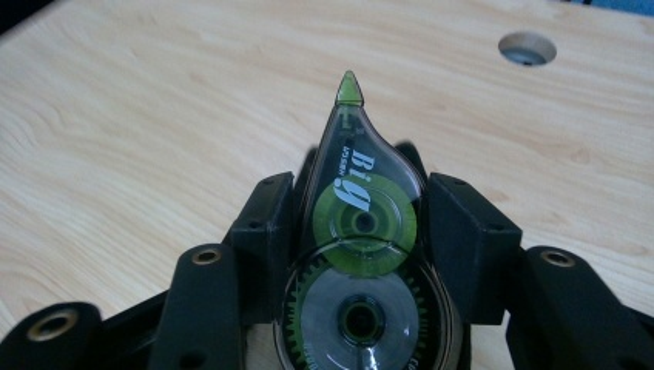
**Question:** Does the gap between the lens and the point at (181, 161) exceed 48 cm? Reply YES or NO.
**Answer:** NO

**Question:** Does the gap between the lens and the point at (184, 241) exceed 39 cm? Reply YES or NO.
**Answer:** NO

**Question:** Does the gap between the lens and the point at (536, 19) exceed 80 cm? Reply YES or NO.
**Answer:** NO

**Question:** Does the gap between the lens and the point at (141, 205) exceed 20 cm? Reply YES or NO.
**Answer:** YES

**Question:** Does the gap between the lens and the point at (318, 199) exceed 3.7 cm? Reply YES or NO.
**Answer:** YES

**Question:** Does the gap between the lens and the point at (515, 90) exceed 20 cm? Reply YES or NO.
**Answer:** YES

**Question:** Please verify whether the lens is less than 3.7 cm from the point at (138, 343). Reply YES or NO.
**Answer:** NO

